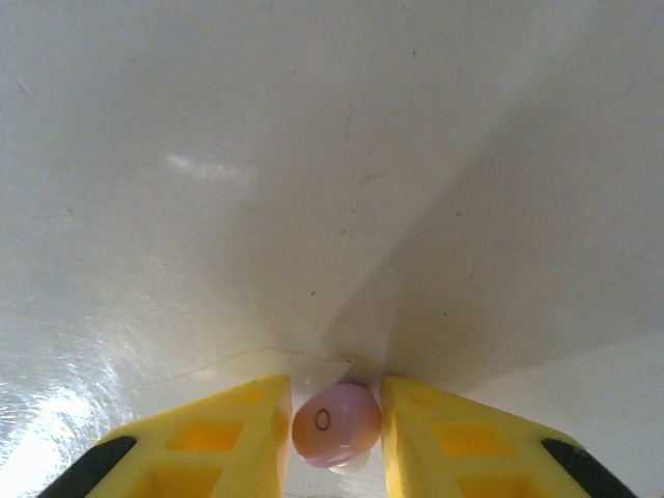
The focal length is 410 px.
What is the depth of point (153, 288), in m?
0.085
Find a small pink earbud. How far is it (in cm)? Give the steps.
Location: (335, 423)
Endpoints: (327, 469), (346, 382)
Size in pixels = sqrt((346 - 327)^2 + (469 - 382)^2) = 89 px
Real size ≈ 1.9 cm
Depth = focal length * real size / size in pixels = 410 * 1.9 / 89 = 8.8 cm
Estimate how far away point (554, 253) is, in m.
0.066
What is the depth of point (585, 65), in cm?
5.1
